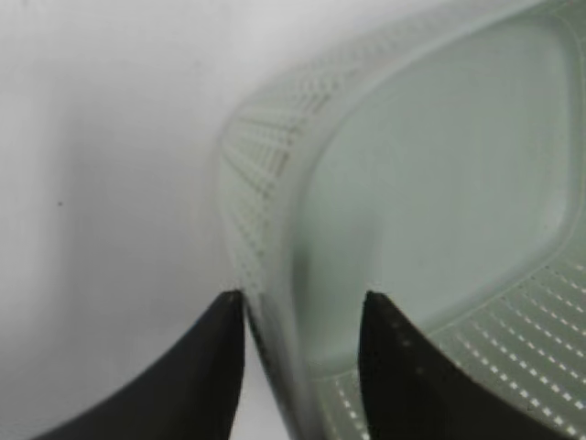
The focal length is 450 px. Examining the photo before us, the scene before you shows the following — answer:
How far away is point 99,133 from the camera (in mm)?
133

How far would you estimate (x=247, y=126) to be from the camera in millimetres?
161

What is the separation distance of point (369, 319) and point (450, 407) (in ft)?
0.121

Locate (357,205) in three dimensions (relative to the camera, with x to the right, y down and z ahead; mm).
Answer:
(26, -1, 189)

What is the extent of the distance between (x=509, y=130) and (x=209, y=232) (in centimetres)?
14.9

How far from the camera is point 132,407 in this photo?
69mm

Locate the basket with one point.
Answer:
[274,183]

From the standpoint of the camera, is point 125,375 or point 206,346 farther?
point 125,375

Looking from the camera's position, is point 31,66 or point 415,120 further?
point 415,120

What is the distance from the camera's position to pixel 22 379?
0.143 metres

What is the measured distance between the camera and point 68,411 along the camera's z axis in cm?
15.1

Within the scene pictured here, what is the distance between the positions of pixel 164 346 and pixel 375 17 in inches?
5.56

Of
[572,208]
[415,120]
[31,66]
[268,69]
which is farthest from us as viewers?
[572,208]

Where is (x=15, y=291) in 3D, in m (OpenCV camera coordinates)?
(-0.083, 0.025, 0.135)

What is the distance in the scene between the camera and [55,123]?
128 millimetres

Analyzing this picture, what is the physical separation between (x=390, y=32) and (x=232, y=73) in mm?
69

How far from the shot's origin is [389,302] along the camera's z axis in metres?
0.111

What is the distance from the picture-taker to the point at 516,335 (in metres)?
0.222
